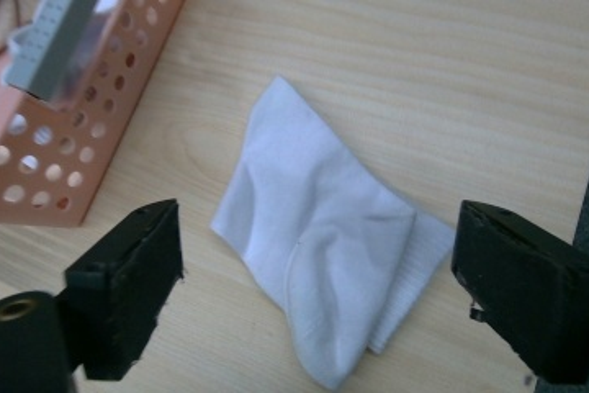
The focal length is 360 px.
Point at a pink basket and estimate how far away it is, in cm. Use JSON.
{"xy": [62, 156], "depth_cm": 18.0}
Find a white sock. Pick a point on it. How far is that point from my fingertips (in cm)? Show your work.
Where the fingertips would meet: at (313, 216), depth: about 11.2 cm
White sock: at (324, 246), depth: about 17.4 cm
Ahead = object depth - fingertip depth = 17.4 - 11.2 = 6.2 cm
Right of the fingertips: about 1.0 cm
Down from the fingertips: about 1.8 cm
Total distance = sqrt(ahead^2 + right^2 + down^2) = sqrt(6.2^2 + 1.0^2 + 1.8^2) = 6.5 cm
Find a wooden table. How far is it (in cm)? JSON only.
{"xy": [465, 90], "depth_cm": 19.4}
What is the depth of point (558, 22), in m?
0.193
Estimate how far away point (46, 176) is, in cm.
17.8
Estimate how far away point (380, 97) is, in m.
0.200
